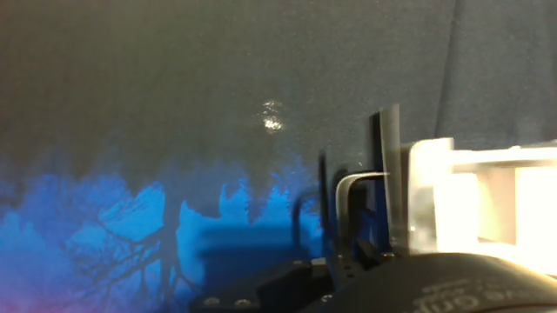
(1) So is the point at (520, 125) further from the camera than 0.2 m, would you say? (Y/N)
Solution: Y
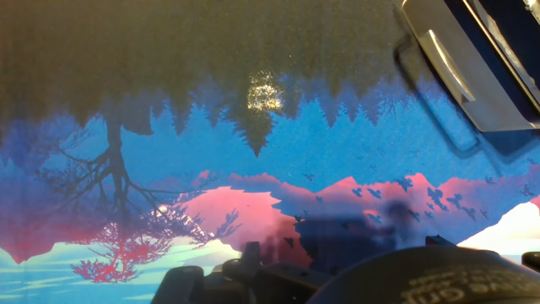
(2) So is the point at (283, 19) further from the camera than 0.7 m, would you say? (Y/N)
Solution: N
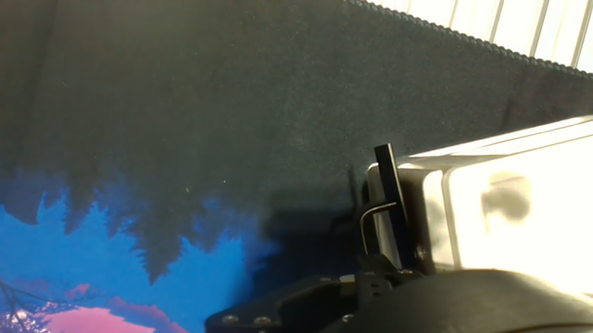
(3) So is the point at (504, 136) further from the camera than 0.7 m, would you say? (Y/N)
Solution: N
